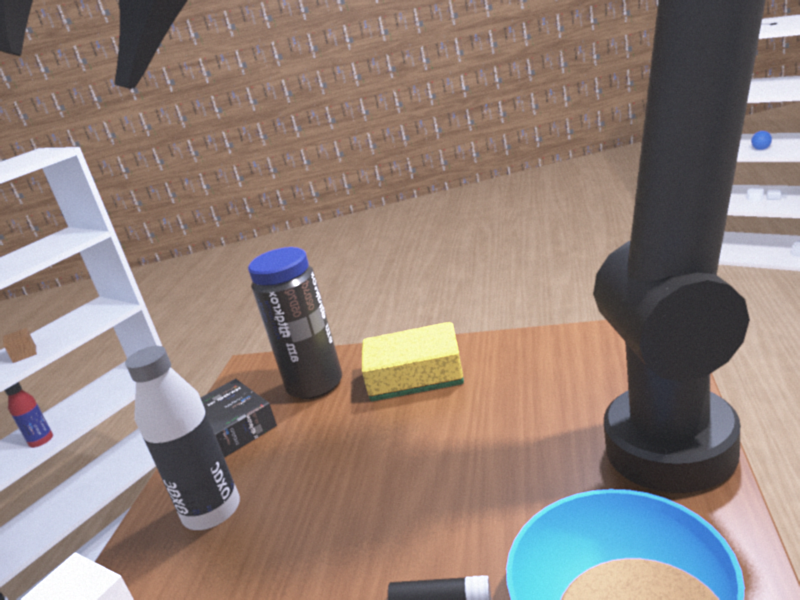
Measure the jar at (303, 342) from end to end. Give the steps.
Real size: about 15.1 cm
Edge pixels: (272, 250), (321, 395)
Apparent size = sqrt((321 - 272)^2 + (395 - 250)^2) = 153 px
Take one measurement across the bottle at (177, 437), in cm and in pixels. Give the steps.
Real size: about 4.8 cm
Edge pixels: (149, 450), (209, 423)
Apparent size = sqrt((209 - 149)^2 + (450 - 423)^2) = 66 px
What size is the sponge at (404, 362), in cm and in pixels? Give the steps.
Real size: about 9.3 cm
Edge pixels: (362, 371), (458, 352)
Apparent size = sqrt((458 - 362)^2 + (371 - 352)^2) = 98 px
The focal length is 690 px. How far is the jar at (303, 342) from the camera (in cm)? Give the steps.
Depth = focal length * real size / apparent size = 690 * 15.1 / 153 = 68.1 cm
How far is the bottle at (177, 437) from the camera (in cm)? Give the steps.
Depth = focal length * real size / apparent size = 690 * 4.8 / 66 = 50.2 cm
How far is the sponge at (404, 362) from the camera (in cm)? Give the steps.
Depth = focal length * real size / apparent size = 690 * 9.3 / 98 = 65.5 cm
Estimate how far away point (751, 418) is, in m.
1.607
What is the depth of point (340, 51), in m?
3.165
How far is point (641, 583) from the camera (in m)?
0.281
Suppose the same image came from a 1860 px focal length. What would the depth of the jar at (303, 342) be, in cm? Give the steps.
Depth = focal length * real size / apparent size = 1860 * 15.1 / 153 = 183.6 cm
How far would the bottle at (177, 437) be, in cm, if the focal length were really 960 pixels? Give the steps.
Depth = focal length * real size / apparent size = 960 * 4.8 / 66 = 69.8 cm
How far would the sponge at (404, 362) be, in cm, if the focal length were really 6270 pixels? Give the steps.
Depth = focal length * real size / apparent size = 6270 * 9.3 / 98 = 595.0 cm
